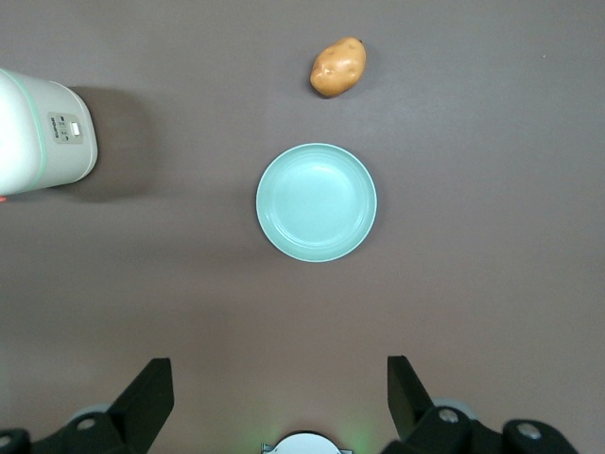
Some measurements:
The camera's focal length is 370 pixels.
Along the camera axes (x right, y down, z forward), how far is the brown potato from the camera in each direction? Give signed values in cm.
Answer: (4.7, -23.5, 53.0)
